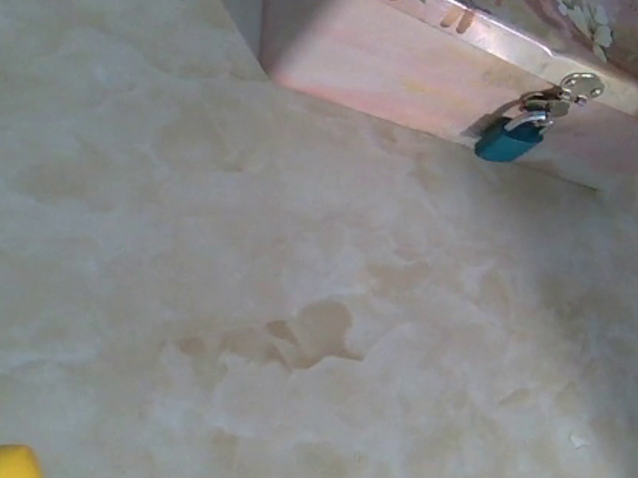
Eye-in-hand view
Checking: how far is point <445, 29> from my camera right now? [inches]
9.0 in.
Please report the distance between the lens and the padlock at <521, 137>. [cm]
I'd say 28.5 cm.
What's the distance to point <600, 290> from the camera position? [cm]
The camera is 34.5 cm from point <600, 290>.
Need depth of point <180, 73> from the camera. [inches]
Its depth is about 9.9 in.
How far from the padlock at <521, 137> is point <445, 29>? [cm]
Looks like 8.0 cm.
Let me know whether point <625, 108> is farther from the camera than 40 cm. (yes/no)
No
